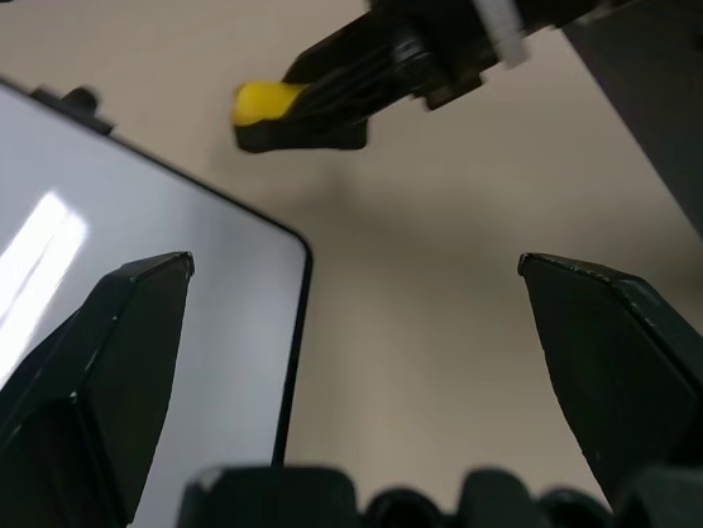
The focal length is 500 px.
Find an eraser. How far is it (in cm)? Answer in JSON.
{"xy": [261, 101], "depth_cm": 23.3}
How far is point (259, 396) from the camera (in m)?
0.185
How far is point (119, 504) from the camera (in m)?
0.067
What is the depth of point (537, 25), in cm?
18.8
